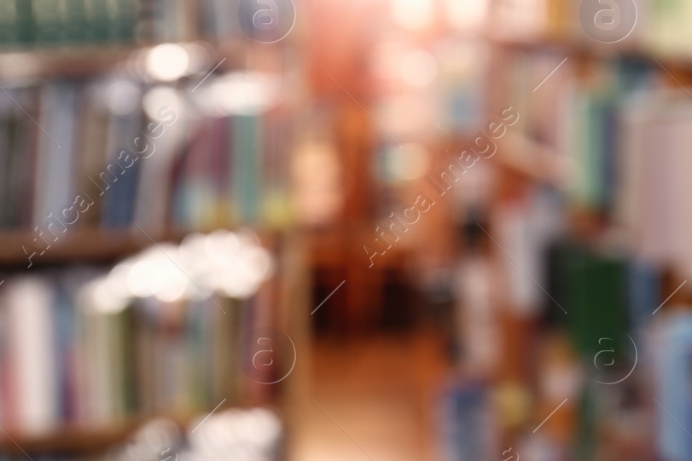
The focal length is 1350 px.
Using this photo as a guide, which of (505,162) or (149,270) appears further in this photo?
(505,162)

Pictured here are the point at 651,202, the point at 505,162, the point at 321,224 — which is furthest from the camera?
the point at 321,224

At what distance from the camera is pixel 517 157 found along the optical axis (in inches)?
169

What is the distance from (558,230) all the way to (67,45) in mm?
1525

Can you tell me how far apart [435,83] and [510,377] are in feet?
4.27

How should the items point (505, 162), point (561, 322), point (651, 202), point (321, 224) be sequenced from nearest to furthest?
point (651, 202) → point (561, 322) → point (505, 162) → point (321, 224)

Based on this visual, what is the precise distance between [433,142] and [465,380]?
0.98m

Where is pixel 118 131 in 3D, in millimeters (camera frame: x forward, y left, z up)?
(2931, 486, 212)

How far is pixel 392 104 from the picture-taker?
6382mm

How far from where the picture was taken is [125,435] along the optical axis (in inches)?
120

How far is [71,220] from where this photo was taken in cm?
297

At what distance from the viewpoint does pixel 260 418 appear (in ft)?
10.3

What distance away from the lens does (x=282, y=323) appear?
308 cm

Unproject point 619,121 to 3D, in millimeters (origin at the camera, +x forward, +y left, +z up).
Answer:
(3035, -619, 247)

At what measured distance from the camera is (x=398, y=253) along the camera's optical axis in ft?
21.0

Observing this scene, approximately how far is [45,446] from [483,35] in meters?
2.13

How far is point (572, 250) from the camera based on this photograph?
11.5ft

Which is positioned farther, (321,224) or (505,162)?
(321,224)

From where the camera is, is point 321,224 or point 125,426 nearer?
point 125,426

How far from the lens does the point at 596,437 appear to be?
341 cm

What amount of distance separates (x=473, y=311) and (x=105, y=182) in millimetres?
2003

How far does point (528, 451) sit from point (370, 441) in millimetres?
1027

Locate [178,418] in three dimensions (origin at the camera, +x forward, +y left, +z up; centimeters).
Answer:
(303, 37, -41)
